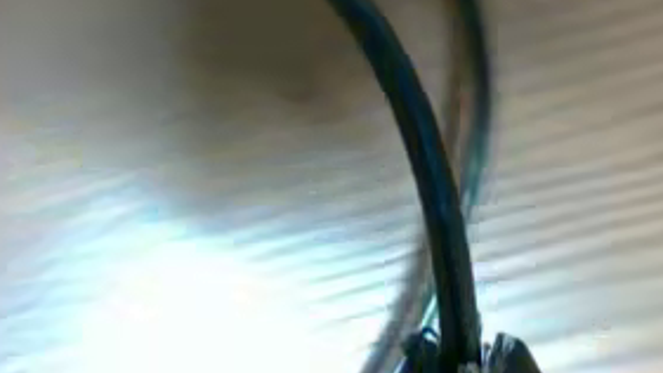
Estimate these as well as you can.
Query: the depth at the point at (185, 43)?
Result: 15 cm
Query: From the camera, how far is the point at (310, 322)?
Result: 16 cm
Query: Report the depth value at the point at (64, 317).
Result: 16 cm
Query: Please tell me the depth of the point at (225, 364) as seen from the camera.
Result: 16 cm
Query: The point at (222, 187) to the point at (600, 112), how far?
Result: 8 cm
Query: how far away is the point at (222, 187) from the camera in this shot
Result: 16 cm
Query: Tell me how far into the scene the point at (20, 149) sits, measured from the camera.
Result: 15 cm
